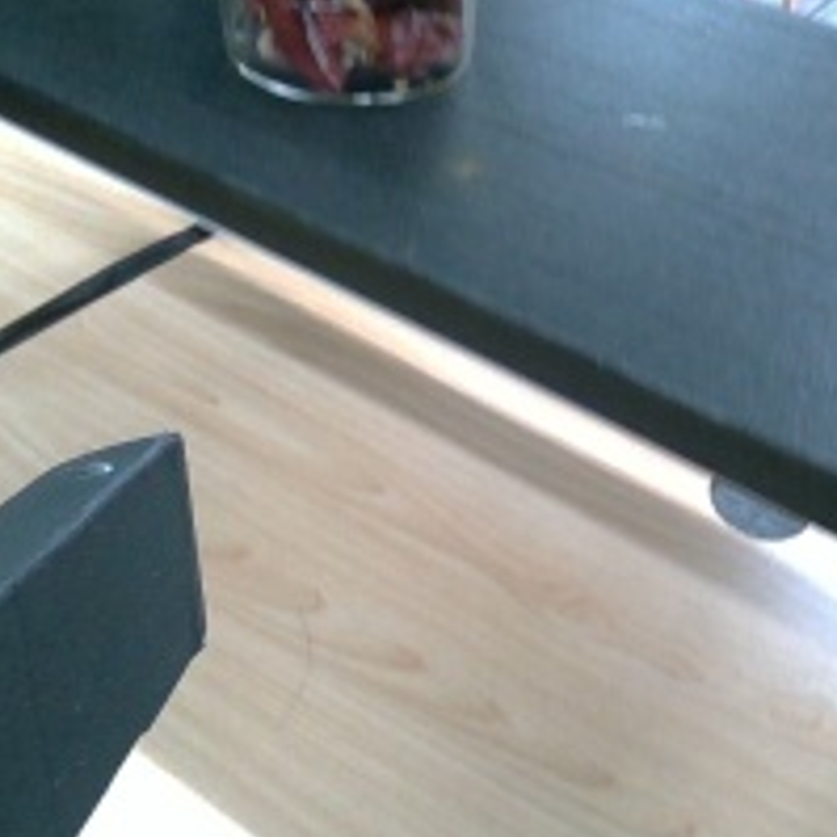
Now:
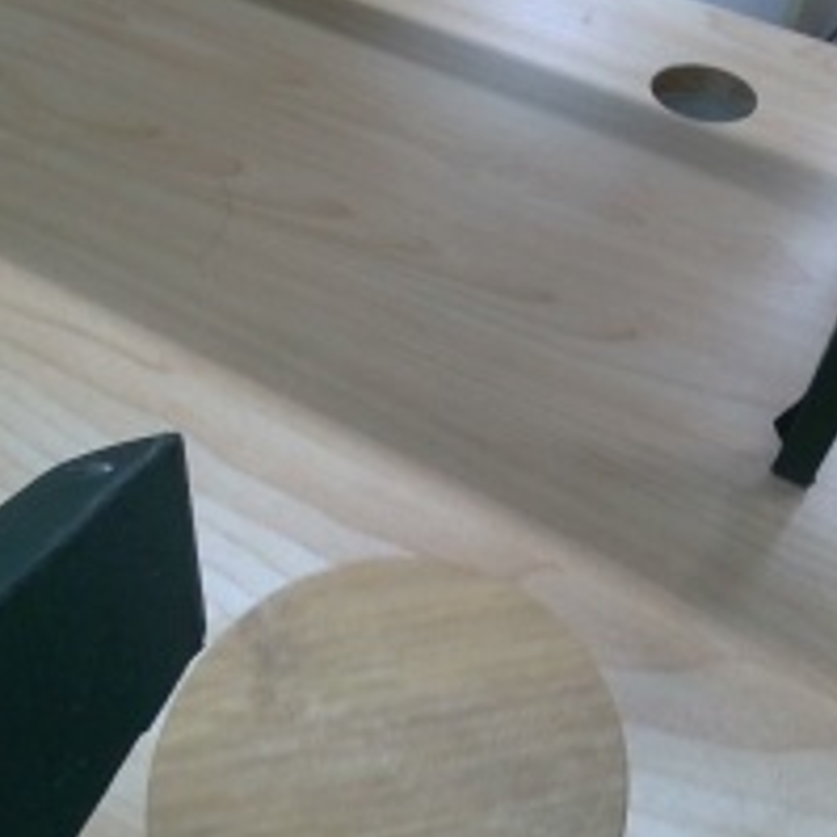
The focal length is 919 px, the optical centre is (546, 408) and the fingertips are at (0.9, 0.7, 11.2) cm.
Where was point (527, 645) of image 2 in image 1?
out of view
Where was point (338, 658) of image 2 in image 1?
out of view
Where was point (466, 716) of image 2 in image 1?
out of view
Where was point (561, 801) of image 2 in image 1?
out of view
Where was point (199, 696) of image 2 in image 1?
out of view
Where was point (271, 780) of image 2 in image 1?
out of view
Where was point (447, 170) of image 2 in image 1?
[513, 606]
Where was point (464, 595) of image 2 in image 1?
out of view
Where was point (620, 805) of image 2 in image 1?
out of view
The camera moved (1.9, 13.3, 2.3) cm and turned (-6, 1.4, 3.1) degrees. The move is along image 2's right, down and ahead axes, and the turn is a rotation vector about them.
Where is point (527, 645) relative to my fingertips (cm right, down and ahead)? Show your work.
In image 1: out of view, so can't triangulate
Estimated depth: about 13.8 cm
Right of the camera = (x - centre x) * depth / focal length = (527 - 546) * 13.8 / 919 = -0.3 cm
Down from the camera = (y - centre y) * depth / focal length = (645 - 408) * 13.8 / 919 = 3.6 cm
From the fingertips = (right, down, depth) - fingertips = (-0.3, 3.6, 13.8) - (0.9, 0.7, 11.2) = (-1.2, 2.9, 2.6) cm
Between the fingers? no
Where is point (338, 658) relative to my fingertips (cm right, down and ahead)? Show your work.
In image 1: out of view, so can't triangulate
Estimated depth: about 13.4 cm
Right of the camera = (x - centre x) * depth / focal length = (338 - 546) * 13.4 / 919 = -3.0 cm
Down from the camera = (y - centre y) * depth / focal length = (658 - 408) * 13.4 / 919 = 3.6 cm
From the fingertips = (right, down, depth) - fingertips = (-3.0, 3.6, 13.4) - (0.9, 0.7, 11.2) = (-3.9, 2.9, 2.2) cm
Between the fingers? no
